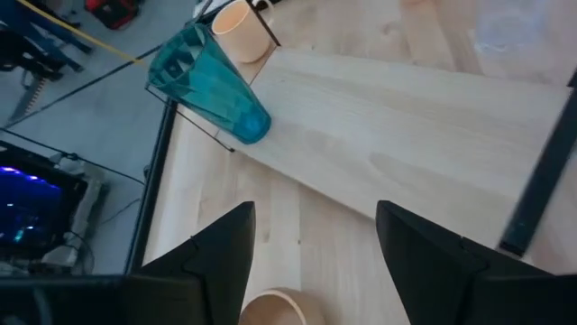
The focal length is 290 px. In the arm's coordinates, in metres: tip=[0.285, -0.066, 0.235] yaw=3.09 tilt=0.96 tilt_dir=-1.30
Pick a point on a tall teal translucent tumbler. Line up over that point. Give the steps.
Tall teal translucent tumbler: pixel (193, 72)
Spot straight below the gripper: (401, 293)
Error right in the image ≈ -0.146 m
Error up in the image ≈ 0.199 m
Image right, in the arm's axes = (cos(yaw), sin(yaw)) = (cos(3.09), sin(3.09)) = (-0.999, 0.052)
Image up, in the arm's axes = (-sin(yaw), cos(yaw)) = (-0.052, -0.999)
Move = error right × image right + error up × image up = -0.146 × (-0.999, 0.052) + 0.199 × (-0.052, -0.999) = (0.136, -0.206) m
Goal = tip + move = (0.285, -0.066) + (0.136, -0.206) = (0.421, -0.272) m
Distance to move = √(0.136² + (-0.206)²) = 0.247 m
Lined up before moving (within 0.02 m)? 0.247 ≥ 0.02, so no
